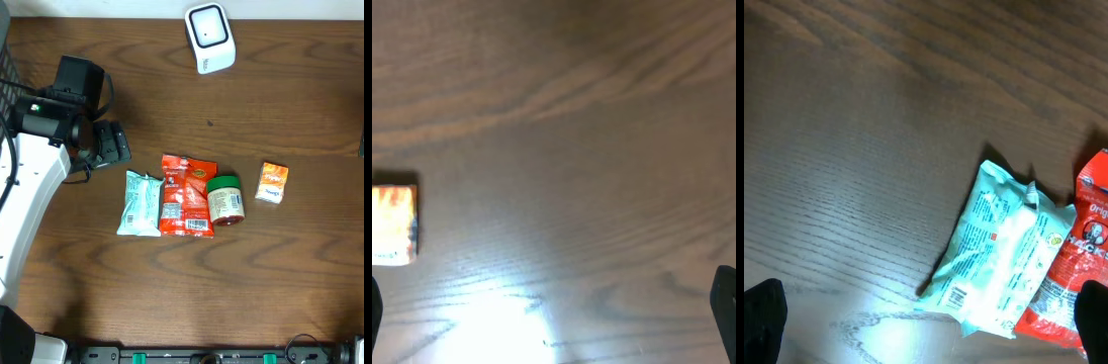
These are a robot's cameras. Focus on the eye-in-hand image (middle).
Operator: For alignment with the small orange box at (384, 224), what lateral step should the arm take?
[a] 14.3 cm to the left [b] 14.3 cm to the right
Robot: a
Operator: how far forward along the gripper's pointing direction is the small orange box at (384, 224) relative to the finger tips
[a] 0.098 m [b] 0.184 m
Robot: b
